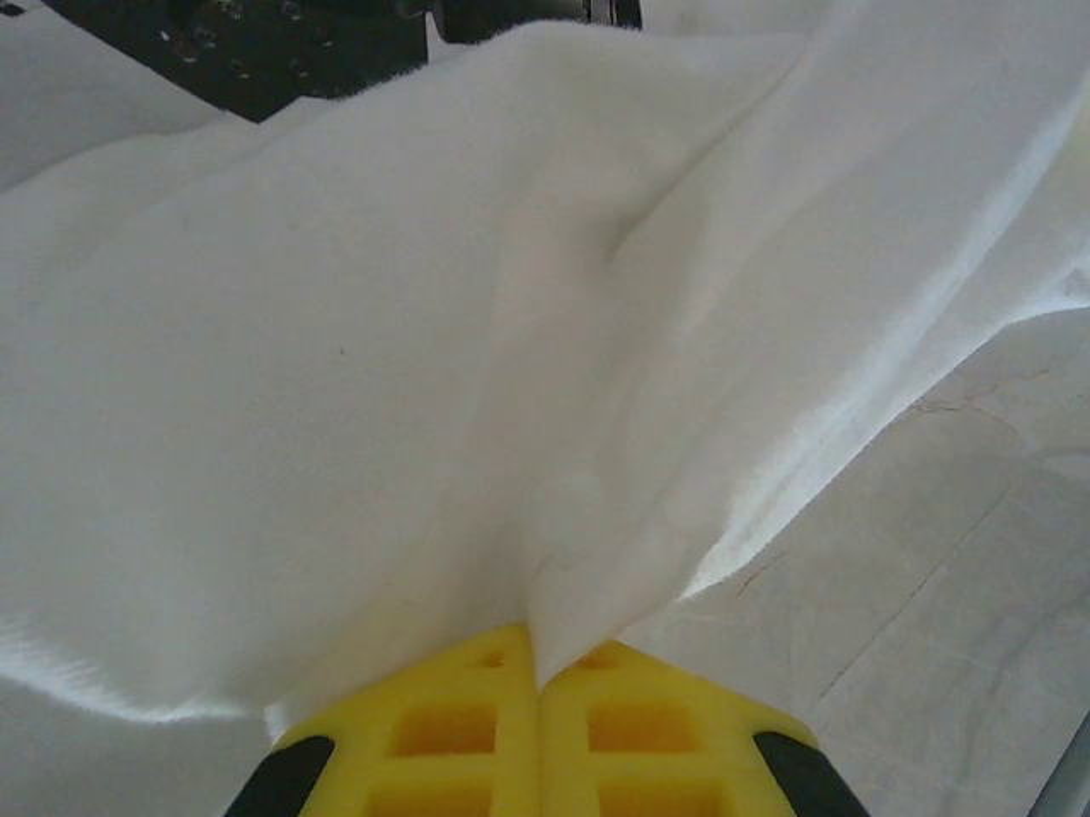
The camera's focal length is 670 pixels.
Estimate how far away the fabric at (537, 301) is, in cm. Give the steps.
True span ≈ 9.1 cm
Edges: (489, 45), (601, 639)
Span in the image = √((601 - 489)² + (639 - 45)²) = 604 px
Distance = focal length · true span / span in the image = 670 · 9.1 / 604 = 10.1 cm
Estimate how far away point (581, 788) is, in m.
0.06
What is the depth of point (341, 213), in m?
0.10
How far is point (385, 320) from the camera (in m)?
0.10
